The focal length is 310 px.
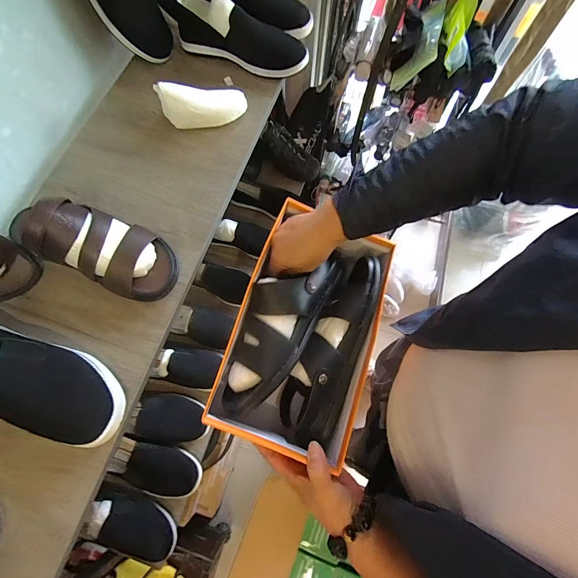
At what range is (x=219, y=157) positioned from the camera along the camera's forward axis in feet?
1.744

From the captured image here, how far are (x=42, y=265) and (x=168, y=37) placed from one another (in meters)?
0.473

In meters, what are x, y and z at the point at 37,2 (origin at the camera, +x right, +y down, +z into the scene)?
(-0.376, -0.428, 0.468)

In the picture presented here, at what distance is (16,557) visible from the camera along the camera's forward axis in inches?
13.70

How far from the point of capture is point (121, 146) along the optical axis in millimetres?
538

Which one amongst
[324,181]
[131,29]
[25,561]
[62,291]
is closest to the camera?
[25,561]

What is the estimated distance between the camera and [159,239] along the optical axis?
45.4 centimetres

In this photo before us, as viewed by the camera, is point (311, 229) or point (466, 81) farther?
point (466, 81)

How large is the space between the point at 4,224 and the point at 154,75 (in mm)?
375

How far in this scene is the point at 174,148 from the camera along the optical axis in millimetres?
538

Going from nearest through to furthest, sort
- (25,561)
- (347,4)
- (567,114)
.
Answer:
(567,114), (25,561), (347,4)

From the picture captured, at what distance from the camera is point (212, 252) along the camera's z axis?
898 mm

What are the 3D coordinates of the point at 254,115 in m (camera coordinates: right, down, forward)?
(-0.062, -0.312, 0.563)

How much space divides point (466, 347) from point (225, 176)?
1.400 ft

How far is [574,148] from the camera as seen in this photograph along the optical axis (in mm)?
237

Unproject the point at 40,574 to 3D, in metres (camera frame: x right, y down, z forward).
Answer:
(-0.272, 0.313, 0.343)

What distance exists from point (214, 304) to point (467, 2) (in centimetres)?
93.3

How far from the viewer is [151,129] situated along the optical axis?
0.549 m

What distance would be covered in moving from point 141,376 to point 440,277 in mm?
1251

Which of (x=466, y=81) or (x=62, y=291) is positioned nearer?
(x=62, y=291)

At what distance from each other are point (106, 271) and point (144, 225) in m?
0.099

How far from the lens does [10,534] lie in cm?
35.3

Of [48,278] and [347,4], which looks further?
[347,4]
